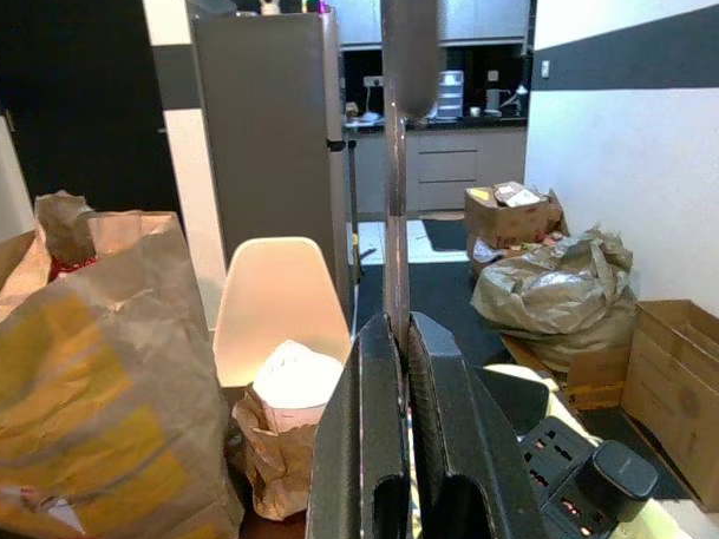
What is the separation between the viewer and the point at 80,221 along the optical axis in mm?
434

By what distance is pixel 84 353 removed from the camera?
32.5 centimetres

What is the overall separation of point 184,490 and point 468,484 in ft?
1.269

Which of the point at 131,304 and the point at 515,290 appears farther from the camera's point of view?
the point at 515,290

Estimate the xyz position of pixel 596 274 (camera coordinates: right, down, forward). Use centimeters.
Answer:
(81.1, 1.7, 163.2)

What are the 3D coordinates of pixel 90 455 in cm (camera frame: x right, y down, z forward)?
(-18.6, 12.9, 33.0)

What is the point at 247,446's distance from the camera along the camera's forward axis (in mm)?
454

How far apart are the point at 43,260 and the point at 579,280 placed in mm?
1589

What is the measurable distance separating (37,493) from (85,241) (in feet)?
0.670

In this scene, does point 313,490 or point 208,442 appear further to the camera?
point 208,442

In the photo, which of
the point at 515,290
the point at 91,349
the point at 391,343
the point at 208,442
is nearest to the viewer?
the point at 391,343

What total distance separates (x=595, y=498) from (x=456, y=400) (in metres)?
0.384

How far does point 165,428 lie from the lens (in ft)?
1.210

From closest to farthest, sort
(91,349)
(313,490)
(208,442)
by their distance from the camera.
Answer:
(313,490)
(91,349)
(208,442)

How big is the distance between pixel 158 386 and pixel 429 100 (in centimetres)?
34.6

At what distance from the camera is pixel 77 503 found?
34.2 cm

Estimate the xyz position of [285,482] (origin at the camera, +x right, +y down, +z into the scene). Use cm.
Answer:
(-7.0, 20.1, 45.0)

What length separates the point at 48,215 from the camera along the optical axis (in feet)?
1.380

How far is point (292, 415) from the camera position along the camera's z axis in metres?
0.430

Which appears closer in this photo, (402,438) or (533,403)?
(402,438)

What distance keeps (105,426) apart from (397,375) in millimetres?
321

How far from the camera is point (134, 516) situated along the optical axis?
369 mm

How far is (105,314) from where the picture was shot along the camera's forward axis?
34.1cm
